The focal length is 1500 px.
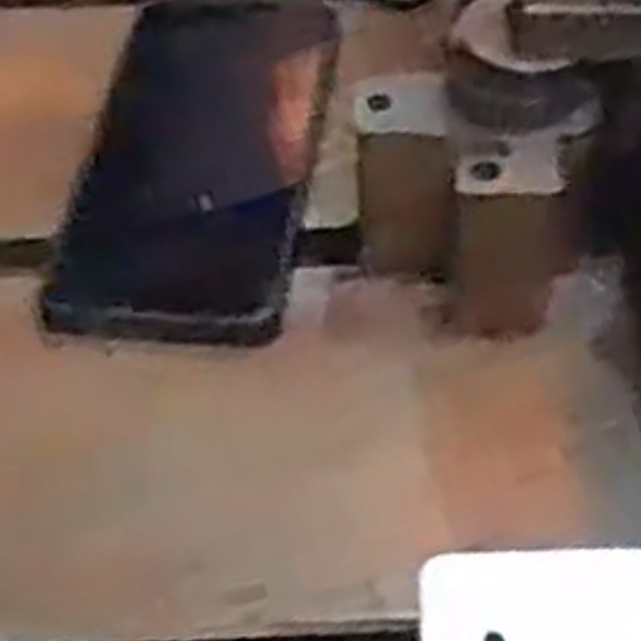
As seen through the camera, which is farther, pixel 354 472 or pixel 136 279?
pixel 136 279

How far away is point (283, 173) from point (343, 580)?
17.2 cm

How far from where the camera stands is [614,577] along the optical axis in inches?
12.38

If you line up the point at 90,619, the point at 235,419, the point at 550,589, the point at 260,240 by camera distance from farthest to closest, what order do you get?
the point at 260,240
the point at 235,419
the point at 90,619
the point at 550,589

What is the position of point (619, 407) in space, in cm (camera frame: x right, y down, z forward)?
(9.1, 2.6, 45.3)

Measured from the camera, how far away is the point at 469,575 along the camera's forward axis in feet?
1.042

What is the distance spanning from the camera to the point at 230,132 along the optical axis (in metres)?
0.543

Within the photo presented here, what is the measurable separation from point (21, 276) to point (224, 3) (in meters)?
0.151

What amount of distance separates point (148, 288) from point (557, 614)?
22.5 centimetres

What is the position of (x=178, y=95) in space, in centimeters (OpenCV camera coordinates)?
(-5.2, -8.2, 55.5)

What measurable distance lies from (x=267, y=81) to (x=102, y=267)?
0.103 metres

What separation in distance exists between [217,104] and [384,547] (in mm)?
200

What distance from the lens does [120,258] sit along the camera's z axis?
505 millimetres

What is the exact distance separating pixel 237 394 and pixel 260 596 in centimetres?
7.6

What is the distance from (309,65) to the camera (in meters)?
0.563

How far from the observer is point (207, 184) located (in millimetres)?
527

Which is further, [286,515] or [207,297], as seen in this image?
[207,297]

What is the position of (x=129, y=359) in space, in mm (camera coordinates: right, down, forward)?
(-60, 12, 475)

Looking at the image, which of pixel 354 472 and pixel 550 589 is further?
pixel 354 472

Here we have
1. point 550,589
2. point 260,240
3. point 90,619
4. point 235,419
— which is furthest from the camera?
point 260,240

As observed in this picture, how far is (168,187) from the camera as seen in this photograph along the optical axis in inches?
20.70

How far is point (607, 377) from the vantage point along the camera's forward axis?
460mm

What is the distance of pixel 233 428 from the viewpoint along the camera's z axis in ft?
1.487
